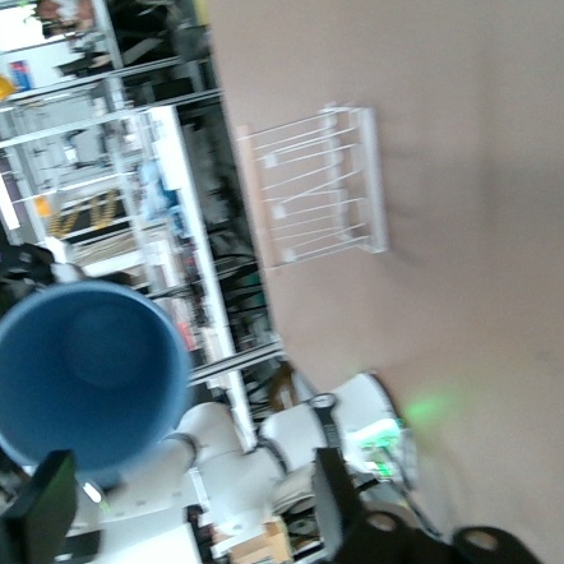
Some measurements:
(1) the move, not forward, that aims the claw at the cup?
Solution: Left 2.1 inches, then up 0.5 inches.
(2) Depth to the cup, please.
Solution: 8.6 inches.
